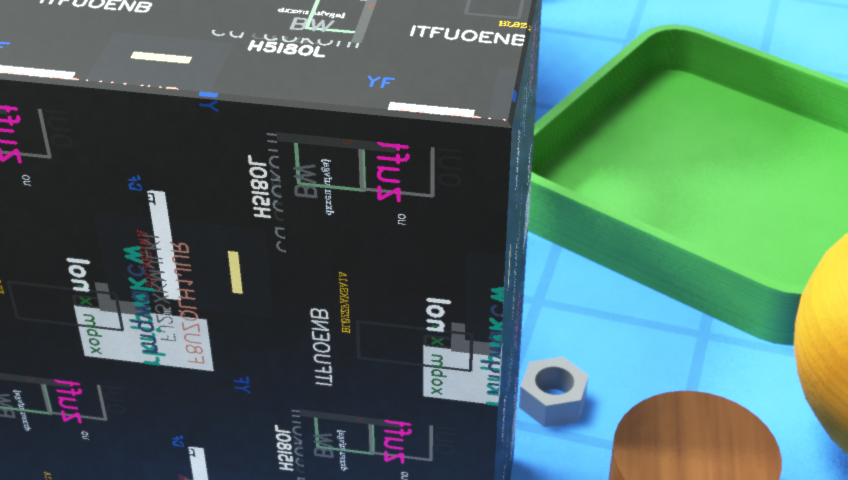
The spot at pixel (x=701, y=169) has a depth from the camera of 44.9 centimetres.
Seen from the camera, the nut at (x=557, y=379) lies at a depth of 37.8 centimetres.
Between the spot at pixel (x=457, y=381) and the tray at (x=699, y=174), the one lying at greater depth is the tray at (x=699, y=174).
The spot at pixel (x=577, y=129) is at a depth of 45.9 centimetres.
From the camera, the spot at pixel (x=620, y=151) is more distant than the spot at pixel (x=741, y=468) by 18.5 centimetres.
The scene depth at the spot at pixel (x=94, y=100) is 23.9 centimetres.
The camera's distance to the spot at pixel (x=502, y=266) comes out to 24.8 centimetres.
